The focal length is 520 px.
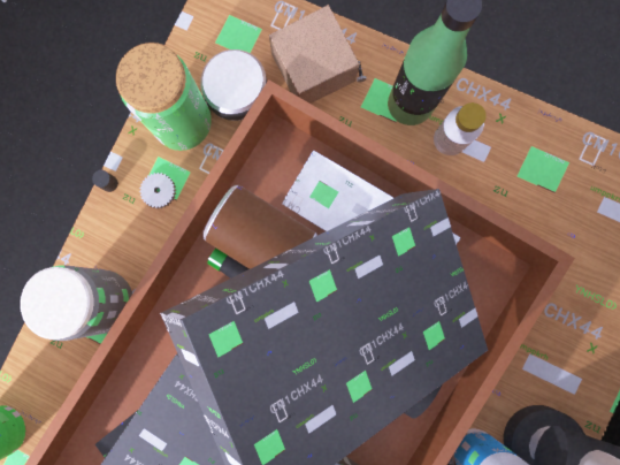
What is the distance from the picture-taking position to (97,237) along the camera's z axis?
68.2 cm

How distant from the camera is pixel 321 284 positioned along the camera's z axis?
46.4 cm

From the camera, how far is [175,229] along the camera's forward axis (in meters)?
0.608

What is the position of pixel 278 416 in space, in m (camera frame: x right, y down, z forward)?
(-0.027, 0.155, 0.436)

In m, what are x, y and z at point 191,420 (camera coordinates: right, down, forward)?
(-0.129, 0.205, 0.553)

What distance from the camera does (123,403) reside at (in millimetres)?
653

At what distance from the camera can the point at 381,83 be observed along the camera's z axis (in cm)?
70.9

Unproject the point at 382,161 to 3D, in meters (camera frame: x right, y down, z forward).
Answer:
(0.083, -0.082, 0.630)

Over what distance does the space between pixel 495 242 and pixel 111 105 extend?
4.576ft

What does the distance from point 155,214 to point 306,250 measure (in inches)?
11.49

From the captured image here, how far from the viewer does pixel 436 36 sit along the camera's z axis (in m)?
0.515

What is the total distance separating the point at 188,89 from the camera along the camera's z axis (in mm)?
567

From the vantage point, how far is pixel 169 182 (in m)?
0.681

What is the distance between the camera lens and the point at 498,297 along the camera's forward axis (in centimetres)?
67.4
